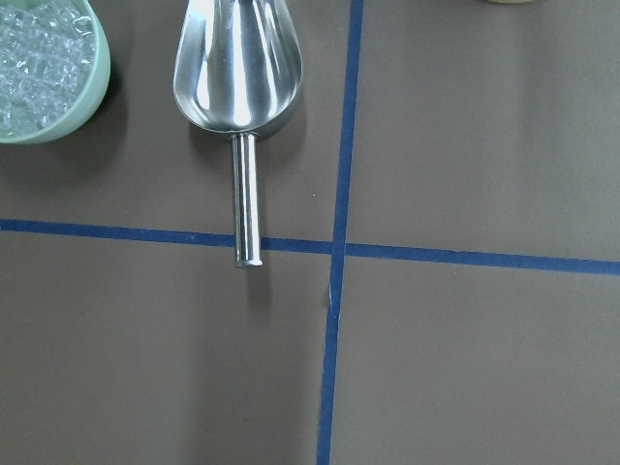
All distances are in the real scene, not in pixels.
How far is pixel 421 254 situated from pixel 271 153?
14.4 centimetres

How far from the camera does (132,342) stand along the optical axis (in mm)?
362

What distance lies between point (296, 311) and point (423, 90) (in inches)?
7.96

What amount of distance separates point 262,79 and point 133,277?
18.9 centimetres

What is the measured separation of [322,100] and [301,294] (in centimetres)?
15.7

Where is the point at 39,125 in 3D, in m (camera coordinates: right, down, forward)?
(-0.207, -0.080, 0.340)

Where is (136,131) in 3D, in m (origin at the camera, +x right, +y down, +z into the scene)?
(-0.146, -0.083, 0.374)

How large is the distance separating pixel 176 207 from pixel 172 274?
0.179 feet

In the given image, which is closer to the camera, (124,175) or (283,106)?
(283,106)

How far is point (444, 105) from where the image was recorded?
35.4cm

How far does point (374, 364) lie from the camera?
34.5cm

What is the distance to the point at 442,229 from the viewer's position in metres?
0.348

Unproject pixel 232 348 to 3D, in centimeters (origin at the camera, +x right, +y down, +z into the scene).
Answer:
(-6.2, 9.3, 35.5)

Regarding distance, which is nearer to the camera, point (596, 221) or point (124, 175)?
point (596, 221)

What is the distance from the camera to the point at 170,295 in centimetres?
36.2

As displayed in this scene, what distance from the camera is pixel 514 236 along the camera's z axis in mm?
343

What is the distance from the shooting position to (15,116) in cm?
34.5

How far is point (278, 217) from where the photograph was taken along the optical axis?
1.178 ft

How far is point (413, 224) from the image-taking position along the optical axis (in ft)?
1.148

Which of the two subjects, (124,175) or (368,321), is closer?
(368,321)

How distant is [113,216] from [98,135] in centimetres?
7.1
